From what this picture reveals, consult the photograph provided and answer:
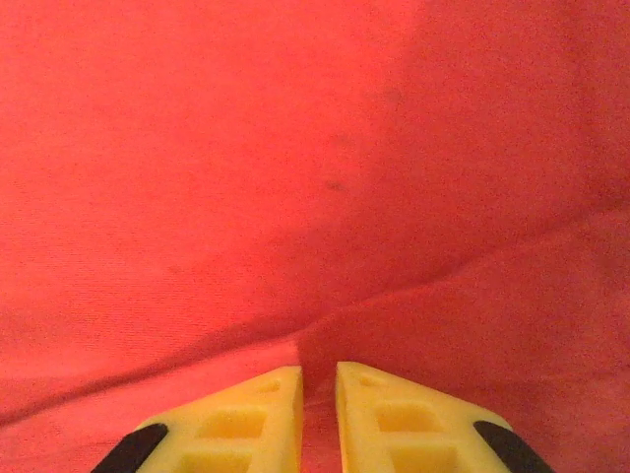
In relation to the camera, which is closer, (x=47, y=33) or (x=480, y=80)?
(x=480, y=80)

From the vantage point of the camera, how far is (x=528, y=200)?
80 mm

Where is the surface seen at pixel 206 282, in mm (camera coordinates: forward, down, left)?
(105, 12, 30)

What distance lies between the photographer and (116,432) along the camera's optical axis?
0.382ft

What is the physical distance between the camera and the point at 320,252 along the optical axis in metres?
0.095

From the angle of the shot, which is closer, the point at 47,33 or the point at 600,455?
the point at 600,455

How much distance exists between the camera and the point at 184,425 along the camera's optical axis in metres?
0.064

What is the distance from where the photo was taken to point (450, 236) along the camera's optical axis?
0.282 feet

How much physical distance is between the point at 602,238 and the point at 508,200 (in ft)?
0.063

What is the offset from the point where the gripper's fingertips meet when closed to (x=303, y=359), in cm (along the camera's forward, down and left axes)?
(0.4, -0.4, 0.4)

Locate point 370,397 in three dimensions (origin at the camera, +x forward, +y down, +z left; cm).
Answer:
(7.2, 3.0, -1.0)

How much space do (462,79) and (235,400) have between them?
80 mm

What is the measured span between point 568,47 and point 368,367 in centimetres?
7.8

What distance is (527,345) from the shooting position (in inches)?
3.23

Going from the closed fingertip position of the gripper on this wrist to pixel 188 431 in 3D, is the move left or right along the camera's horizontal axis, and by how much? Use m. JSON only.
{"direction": "left", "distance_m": 0.022}

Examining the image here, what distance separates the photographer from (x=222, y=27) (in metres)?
0.099

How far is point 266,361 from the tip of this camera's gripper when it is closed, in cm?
1.6

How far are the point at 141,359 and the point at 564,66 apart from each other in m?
0.129

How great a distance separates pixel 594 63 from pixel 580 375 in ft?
0.209

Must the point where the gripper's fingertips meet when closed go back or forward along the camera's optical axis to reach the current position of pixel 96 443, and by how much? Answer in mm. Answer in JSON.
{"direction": "forward", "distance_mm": 26}

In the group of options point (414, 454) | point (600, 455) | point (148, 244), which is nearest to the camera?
point (414, 454)

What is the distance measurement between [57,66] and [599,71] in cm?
14.3

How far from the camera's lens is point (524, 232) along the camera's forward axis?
0.081 meters

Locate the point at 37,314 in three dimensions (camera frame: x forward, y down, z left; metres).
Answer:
(0.125, 0.026, 0.092)

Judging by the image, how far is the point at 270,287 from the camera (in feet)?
0.326

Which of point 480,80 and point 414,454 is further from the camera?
point 480,80

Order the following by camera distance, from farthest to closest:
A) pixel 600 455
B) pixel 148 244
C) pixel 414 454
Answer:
pixel 148 244, pixel 600 455, pixel 414 454
